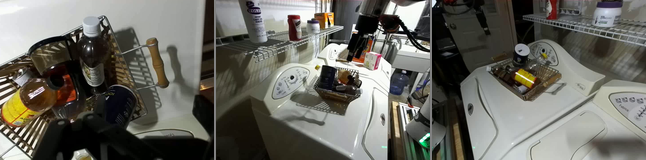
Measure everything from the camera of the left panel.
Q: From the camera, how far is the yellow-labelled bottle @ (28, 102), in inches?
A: 12.7 inches.
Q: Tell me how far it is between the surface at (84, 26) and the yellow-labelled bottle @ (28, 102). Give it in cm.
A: 17.9 centimetres.
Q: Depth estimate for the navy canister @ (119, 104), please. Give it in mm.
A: 351 millimetres.
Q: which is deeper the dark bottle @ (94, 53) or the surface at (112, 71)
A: The surface at (112, 71).
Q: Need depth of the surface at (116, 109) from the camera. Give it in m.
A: 0.340 metres.
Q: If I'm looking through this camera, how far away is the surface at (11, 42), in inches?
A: 15.9 inches.
